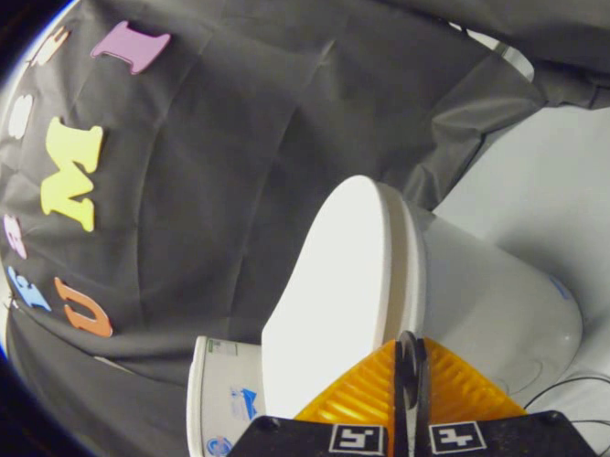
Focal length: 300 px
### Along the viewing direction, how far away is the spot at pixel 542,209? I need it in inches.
Roughly 18.4 inches.

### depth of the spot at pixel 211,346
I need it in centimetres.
Estimated at 59.8 centimetres.

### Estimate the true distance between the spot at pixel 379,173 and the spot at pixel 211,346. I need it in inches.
Just about 31.9 inches.

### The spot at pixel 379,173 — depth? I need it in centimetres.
Maybe 98.6 centimetres.

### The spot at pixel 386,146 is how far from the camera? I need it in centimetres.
It's roughly 92.2 centimetres from the lens.

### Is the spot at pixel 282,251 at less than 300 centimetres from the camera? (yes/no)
Yes

